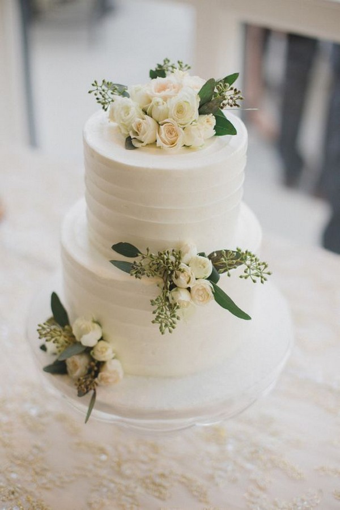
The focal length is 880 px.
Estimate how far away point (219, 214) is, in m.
0.865
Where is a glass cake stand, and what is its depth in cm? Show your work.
Position in the image: (190, 389)
Edge pixels: (50, 389), (285, 361)
Size in pixels = sqrt((285 - 50)**2 + (389 - 361)**2) = 237 px
Physical size ~ 24.6 cm
Depth = focal length * physical size / size in pixels = 880 * 24.6 / 237 = 91.3 cm
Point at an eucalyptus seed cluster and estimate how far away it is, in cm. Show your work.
Position in the image: (166, 273)
Edge pixels: (148, 247), (169, 331)
Size in pixels = sqrt((169 - 148)**2 + (331 - 247)**2) = 87 px
Physical size ~ 8.3 cm
Depth = focal length * physical size / size in pixels = 880 * 8.3 / 87 = 84.0 cm
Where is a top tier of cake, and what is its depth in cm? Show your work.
Position in the image: (162, 190)
Edge pixels: (86, 186), (241, 194)
Size in pixels = sqrt((241 - 86)**2 + (194 - 186)**2) = 155 px
Physical size ~ 15.0 cm
Depth = focal length * physical size / size in pixels = 880 * 15.0 / 155 = 85.2 cm
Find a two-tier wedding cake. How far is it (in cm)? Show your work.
Position in the image: (157, 238)
Edge pixels: (112, 399), (186, 68)
Size in pixels = sqrt((186 - 112)**2 + (399 - 68)**2) = 339 px
Physical size ~ 33.5 cm
Depth = focal length * physical size / size in pixels = 880 * 33.5 / 339 = 87.0 cm
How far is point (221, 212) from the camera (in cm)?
86.7
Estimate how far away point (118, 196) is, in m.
0.845
